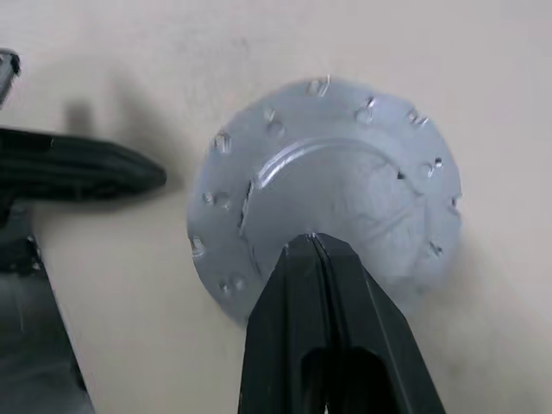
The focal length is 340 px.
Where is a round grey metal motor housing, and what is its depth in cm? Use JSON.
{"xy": [336, 159], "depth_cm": 10.3}
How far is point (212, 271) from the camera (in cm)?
10.4
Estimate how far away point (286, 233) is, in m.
0.102
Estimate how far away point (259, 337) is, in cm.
6.1
